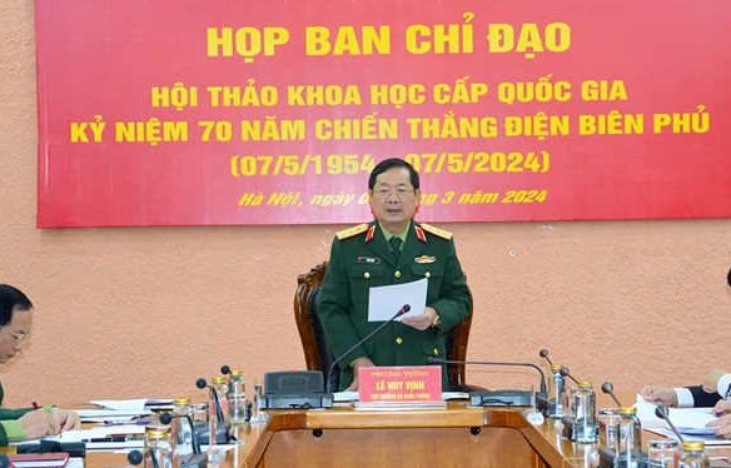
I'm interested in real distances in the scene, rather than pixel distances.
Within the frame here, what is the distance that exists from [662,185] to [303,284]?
5.34ft

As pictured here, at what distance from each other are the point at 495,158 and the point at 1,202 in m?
2.12

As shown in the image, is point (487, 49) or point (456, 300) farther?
point (487, 49)

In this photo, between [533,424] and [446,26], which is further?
[446,26]

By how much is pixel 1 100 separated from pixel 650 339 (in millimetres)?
2969

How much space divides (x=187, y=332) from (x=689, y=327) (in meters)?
2.17

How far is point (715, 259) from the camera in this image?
4.50 meters

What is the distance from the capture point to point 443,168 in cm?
446

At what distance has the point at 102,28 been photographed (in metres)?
4.47

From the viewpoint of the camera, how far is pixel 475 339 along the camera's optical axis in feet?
14.9

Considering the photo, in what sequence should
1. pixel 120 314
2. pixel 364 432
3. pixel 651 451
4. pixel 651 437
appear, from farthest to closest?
pixel 120 314 > pixel 364 432 > pixel 651 437 > pixel 651 451

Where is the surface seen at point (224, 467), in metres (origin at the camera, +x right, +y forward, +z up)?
(-0.30, 2.26, -0.50)

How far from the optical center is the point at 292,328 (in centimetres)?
454

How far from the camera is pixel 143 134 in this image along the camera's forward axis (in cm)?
446

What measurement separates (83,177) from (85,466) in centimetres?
233

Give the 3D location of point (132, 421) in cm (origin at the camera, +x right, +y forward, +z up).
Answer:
(-71, 320, -57)

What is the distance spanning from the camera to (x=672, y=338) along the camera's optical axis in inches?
178

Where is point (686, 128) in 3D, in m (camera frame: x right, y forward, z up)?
(1.36, 4.44, 0.45)

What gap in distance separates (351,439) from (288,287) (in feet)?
4.63

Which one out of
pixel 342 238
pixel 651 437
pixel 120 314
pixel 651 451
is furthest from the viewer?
pixel 120 314

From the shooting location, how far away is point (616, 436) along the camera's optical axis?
7.15 feet

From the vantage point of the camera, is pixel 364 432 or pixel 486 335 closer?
pixel 364 432

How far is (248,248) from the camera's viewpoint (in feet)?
14.8
